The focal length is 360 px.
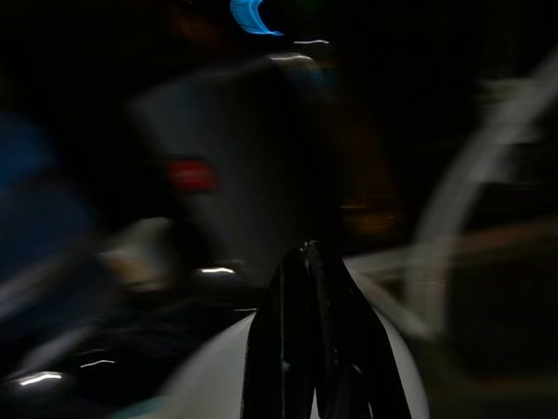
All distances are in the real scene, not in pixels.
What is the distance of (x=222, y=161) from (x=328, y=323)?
0.277 metres

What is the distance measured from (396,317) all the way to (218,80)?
0.974 feet

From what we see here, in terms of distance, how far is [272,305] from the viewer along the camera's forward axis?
0.250ft

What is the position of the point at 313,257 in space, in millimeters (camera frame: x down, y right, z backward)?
(12, 9, -90)

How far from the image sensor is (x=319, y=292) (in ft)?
0.254

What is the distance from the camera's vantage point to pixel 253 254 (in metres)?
0.383

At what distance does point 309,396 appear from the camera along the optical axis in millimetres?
64

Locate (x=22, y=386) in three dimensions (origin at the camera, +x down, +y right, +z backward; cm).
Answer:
(21.0, -30.4, -42.7)

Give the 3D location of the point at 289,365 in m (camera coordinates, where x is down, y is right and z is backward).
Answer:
(0.029, 0.002, -0.065)

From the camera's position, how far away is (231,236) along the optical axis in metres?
0.372

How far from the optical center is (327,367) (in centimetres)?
6.3

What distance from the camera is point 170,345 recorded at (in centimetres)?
38.8

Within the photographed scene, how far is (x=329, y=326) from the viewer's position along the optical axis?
69 millimetres

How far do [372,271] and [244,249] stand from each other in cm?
14.3

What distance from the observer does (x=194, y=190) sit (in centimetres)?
34.8

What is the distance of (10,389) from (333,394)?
530 millimetres

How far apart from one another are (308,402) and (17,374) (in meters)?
0.531
